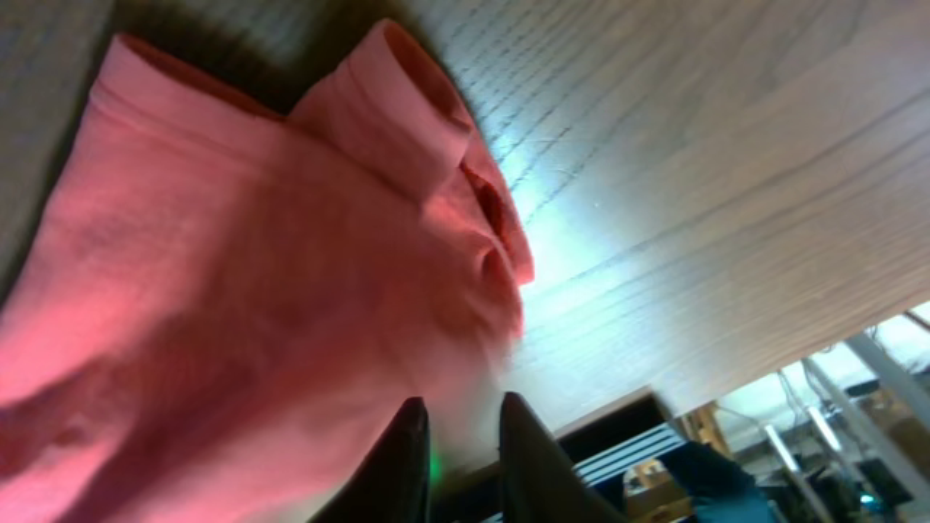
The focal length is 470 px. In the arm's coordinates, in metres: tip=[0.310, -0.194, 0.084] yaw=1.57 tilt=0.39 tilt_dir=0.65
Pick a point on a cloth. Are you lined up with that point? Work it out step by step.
Cloth: at (279, 263)
Where the gripper would land: (398, 193)
Gap right in the image ≈ -0.045 m
Gap up in the image ≈ -0.023 m
Image right, in the arm's axes = (cos(yaw), sin(yaw)) = (cos(1.57), sin(1.57)) = (0.001, 1.000)
Image up, in the arm's axes = (-sin(yaw), cos(yaw)) = (-1.000, 0.001)
Move = gap right · image right + gap up · image up = -0.045 · (0.001, 1.000) + (-0.023) · (-1.000, 0.001) = (0.023, -0.045) m
New position = tip + move = (0.310, -0.194) + (0.023, -0.045) = (0.333, -0.239) m
Distance to move = √(0.023² + (-0.045)²) = 0.051 m
Lined up (within 0.02 m)? 0.051 ≥ 0.02, so no
